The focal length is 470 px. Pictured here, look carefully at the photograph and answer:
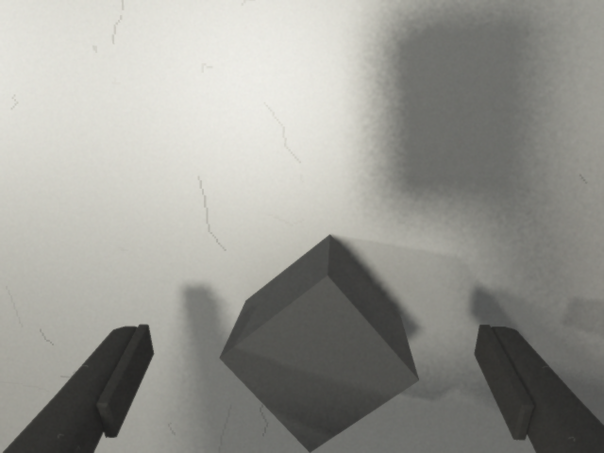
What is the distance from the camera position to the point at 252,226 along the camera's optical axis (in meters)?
0.120

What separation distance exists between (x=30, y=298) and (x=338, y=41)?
4.20 inches

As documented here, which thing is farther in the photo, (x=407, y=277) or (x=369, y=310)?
(x=407, y=277)

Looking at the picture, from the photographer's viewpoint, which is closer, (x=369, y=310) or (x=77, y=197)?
(x=369, y=310)

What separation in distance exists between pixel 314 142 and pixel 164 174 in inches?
1.52

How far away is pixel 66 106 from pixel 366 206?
7.8 cm

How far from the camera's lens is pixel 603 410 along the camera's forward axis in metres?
0.127

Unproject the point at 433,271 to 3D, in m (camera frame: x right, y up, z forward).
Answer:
(0.034, -0.011, 0.120)

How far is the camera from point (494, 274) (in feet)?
0.390

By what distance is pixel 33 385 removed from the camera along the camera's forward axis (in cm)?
13.8

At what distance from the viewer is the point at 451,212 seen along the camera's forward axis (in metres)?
0.116

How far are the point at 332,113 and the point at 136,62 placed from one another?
4.8 centimetres

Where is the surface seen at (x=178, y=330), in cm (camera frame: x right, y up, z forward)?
(-3.4, -2.9, 13.0)

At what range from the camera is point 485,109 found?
109 mm

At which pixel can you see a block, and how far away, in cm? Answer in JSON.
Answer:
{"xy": [320, 345], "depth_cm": 9.5}

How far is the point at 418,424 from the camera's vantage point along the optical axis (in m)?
0.132

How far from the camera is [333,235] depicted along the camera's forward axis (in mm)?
119
